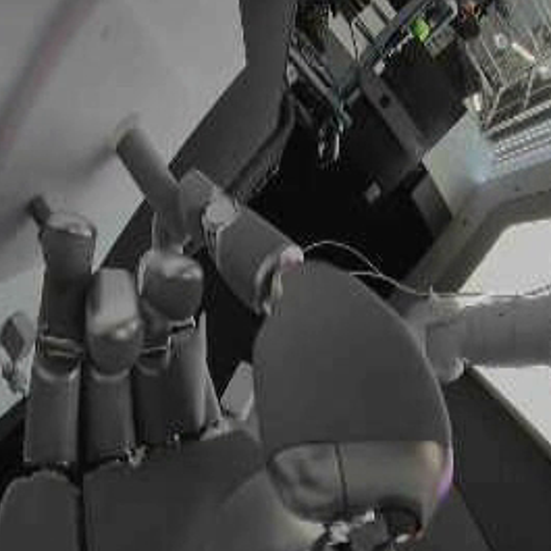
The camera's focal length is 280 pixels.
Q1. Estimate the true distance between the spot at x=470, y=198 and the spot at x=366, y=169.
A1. About 301.3 centimeters

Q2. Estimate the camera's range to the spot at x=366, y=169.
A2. About 112.6 centimeters

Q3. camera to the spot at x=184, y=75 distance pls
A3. About 13.2 centimeters

